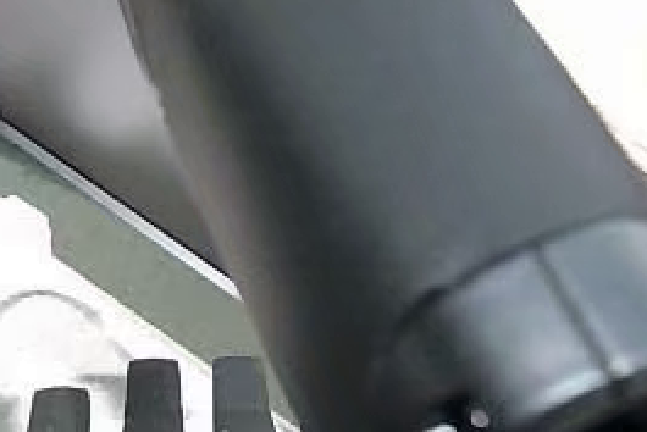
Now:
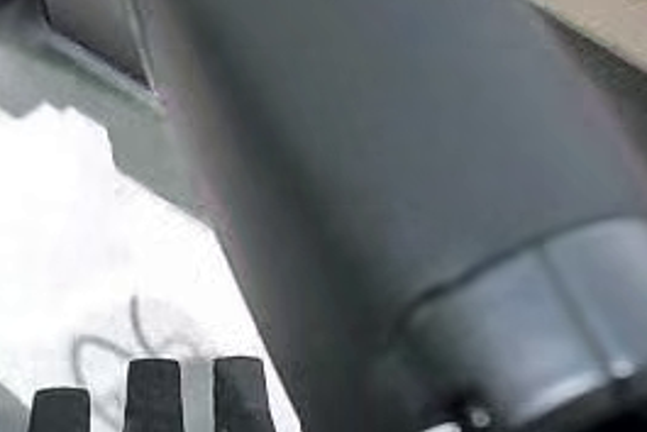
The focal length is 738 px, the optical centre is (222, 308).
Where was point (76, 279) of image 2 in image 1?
[4, 364]
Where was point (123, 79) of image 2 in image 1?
[67, 171]
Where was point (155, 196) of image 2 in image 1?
[87, 286]
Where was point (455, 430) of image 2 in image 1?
on the gripper
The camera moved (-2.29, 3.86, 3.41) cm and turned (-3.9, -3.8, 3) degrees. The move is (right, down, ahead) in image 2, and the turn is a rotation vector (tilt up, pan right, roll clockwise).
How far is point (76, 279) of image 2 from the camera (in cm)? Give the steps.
Same point in image 1: (4, 364)
Lens distortion: small
Without the rotation = (4, 364) rotated by (3.9, 3.8, -3) degrees = (59, 323)
Parallax in y = 323 - 279 = 44 px
Pixels from centre = 323 - 308 = 15 px
Depth = (focal length × move down - pixels from centre × move ahead) / parallax = (738 × 3.86 - 15 × 3.41) / 44 = (2848.68 - 51.15) / 44 = 2797.53 / 44 = 63.6 cm
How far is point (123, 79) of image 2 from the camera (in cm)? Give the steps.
Same point in image 1: (67, 171)
Lens distortion: small
Without the rotation = (67, 171) rotated by (3.9, 3.8, -3) degrees = (107, 127)
Parallax in y = 127 - 79 = 48 px
Pixels from centre = 127 - 308 = -181 px
Depth = (focal length × move down - pixels from centre × move ahead) / parallax = (738 × 3.86 - (-181) × 3.41) / 48 = (2848.68 - (-617.21)) / 48 = 3465.89 / 48 = 72.2 cm
